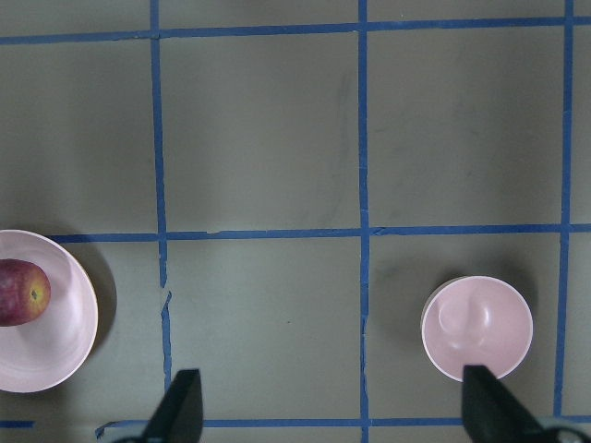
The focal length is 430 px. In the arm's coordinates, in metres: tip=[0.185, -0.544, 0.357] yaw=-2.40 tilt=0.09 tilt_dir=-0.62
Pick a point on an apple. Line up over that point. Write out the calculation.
Apple: pixel (25, 288)
Where the gripper would land: (316, 266)
Offset right in the image ≈ -0.314 m
Offset up in the image ≈ -0.011 m
Image right, in the arm's axes = (cos(yaw), sin(yaw)) = (cos(-2.40), sin(-2.40)) = (-0.737, -0.675)
Image up, in the arm's axes = (-sin(yaw), cos(yaw)) = (0.675, -0.737)
Move = offset right × image right + offset up × image up = -0.314 × (-0.737, -0.675) + (-0.011) × (0.675, -0.737) = (0.224, 0.220) m
Target = tip + move = (0.185, -0.544) + (0.224, 0.220) = (0.409, -0.324) m
Distance to move = √(0.224² + 0.220²) = 0.314 m
Lined up to begin with (within 0.02 m)? 0.314 ≥ 0.02, so no
